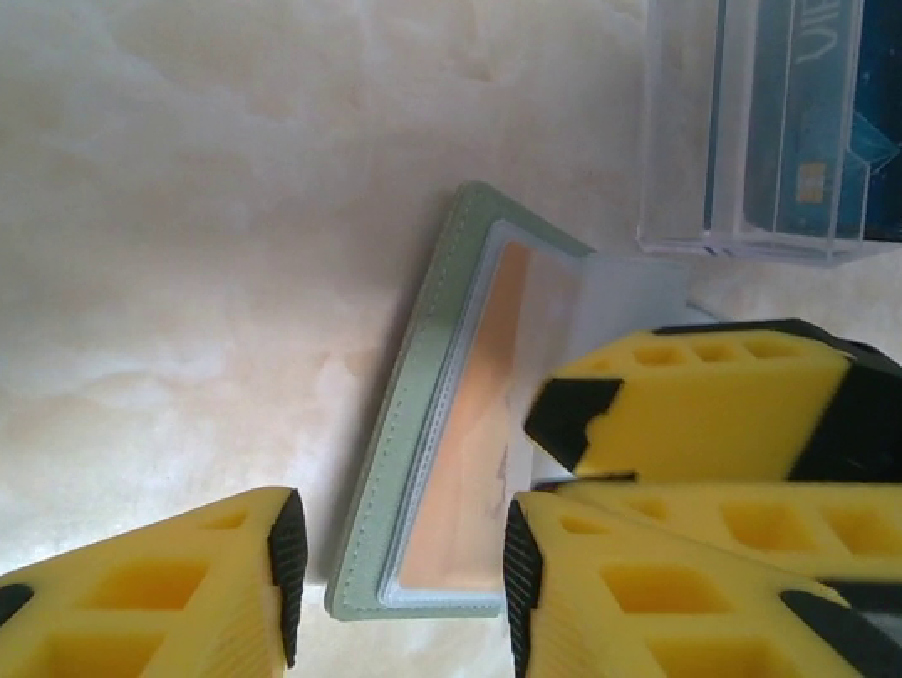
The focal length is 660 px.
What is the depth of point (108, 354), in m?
0.121
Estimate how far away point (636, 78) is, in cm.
19.7
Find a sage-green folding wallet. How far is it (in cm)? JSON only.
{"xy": [408, 443], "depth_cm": 15.6}
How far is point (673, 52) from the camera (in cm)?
20.6
